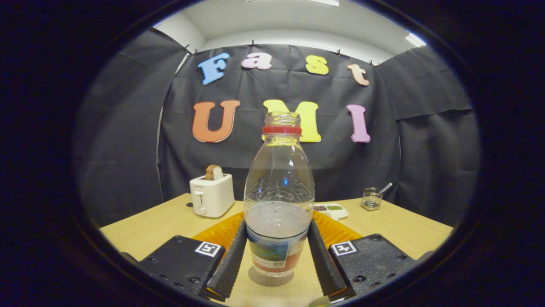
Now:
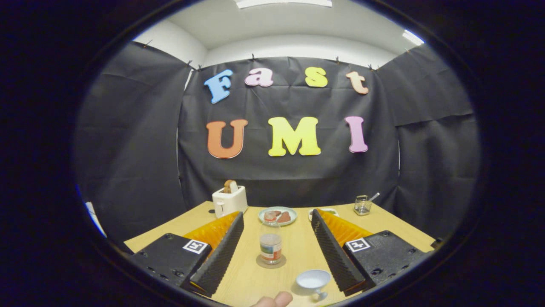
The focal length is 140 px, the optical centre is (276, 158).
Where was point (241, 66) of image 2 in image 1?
[239, 50]
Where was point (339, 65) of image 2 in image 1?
[340, 57]
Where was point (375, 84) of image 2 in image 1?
[376, 78]
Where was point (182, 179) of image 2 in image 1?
[161, 166]
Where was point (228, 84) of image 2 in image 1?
[223, 66]
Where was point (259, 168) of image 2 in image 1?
[250, 154]
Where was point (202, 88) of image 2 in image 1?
[195, 70]
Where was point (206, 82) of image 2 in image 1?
[200, 65]
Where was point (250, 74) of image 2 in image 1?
[247, 57]
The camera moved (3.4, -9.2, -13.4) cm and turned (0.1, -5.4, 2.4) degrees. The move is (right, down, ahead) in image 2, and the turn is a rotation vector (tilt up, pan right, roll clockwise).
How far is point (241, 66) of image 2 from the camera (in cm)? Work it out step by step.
Same point in image 1: (239, 50)
Lens distortion: too large to triangulate
Depth: about 99.2 cm
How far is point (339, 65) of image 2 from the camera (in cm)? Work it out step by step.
Same point in image 1: (340, 57)
Lens distortion: too large to triangulate
Depth: about 93.9 cm
